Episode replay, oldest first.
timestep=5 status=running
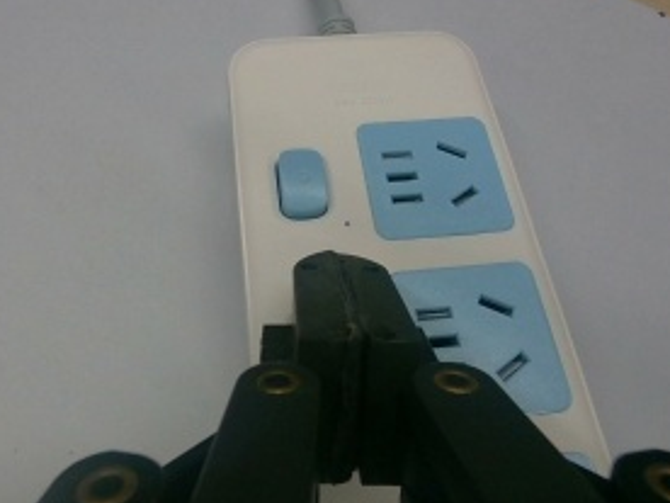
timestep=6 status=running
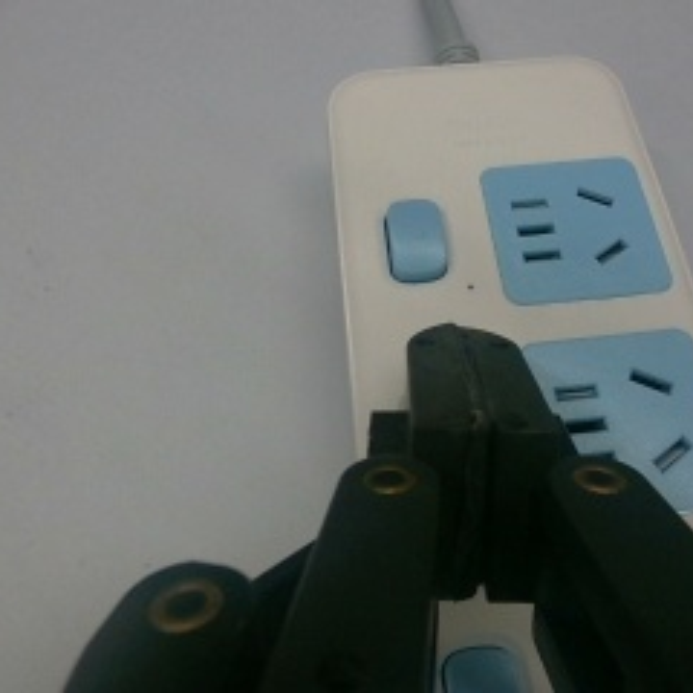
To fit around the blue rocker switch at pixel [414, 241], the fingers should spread 0.012m.
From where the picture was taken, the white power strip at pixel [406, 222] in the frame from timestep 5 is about 0.125m away.
